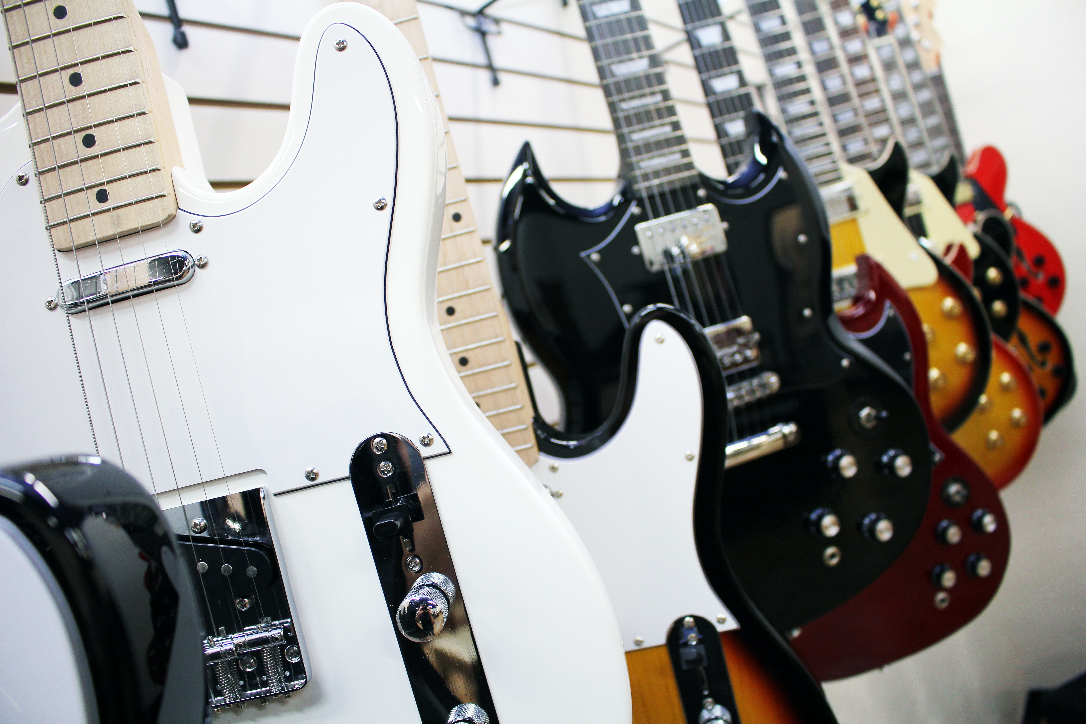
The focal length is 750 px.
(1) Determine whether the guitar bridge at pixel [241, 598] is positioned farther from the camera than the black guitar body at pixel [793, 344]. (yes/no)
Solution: no
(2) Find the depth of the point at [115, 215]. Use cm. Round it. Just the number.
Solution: 33
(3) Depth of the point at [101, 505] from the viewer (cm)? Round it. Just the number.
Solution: 21
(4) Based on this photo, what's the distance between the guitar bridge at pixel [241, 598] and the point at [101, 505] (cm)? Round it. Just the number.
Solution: 11
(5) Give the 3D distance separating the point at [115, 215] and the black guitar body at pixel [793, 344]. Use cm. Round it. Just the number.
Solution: 38
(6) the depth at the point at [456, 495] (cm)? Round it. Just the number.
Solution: 30
